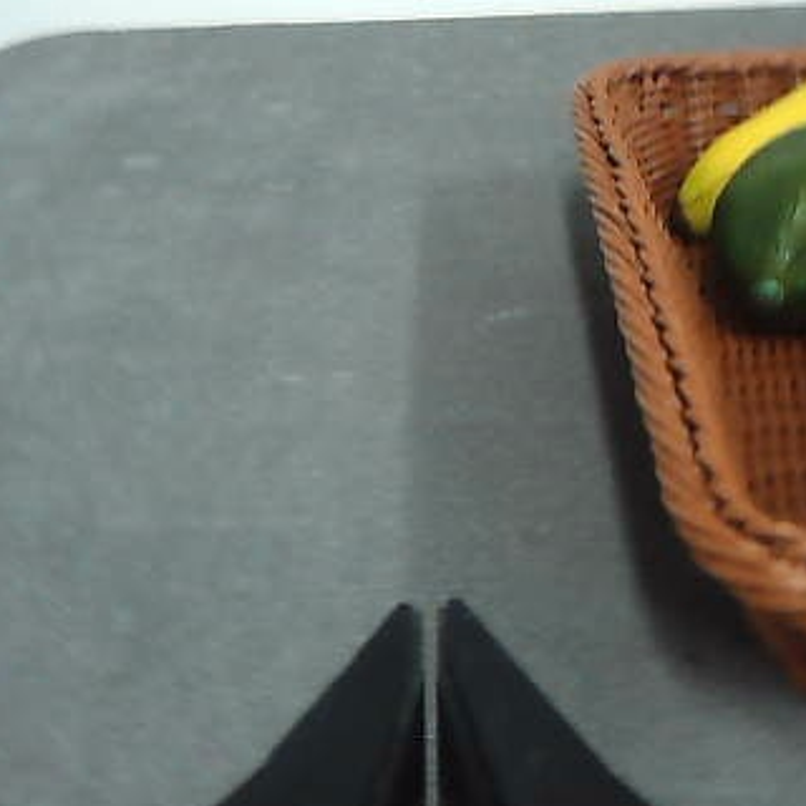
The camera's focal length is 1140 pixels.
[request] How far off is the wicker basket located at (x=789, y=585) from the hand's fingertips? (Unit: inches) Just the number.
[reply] 4.1
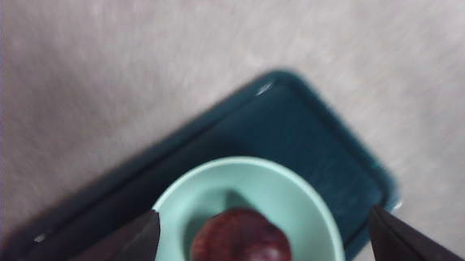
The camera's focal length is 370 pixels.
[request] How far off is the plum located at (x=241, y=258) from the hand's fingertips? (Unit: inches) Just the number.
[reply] 4.2
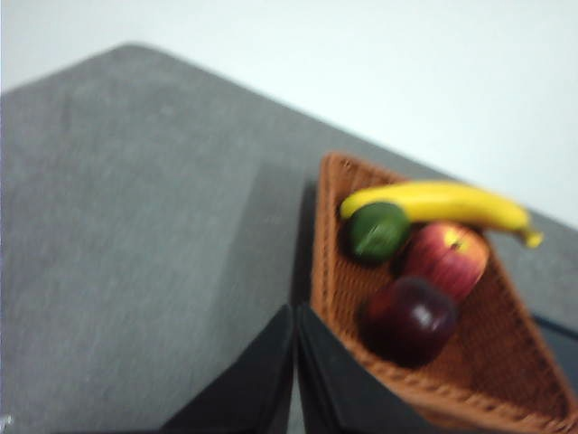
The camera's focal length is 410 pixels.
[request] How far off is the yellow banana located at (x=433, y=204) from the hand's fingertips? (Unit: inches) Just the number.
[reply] 13.5
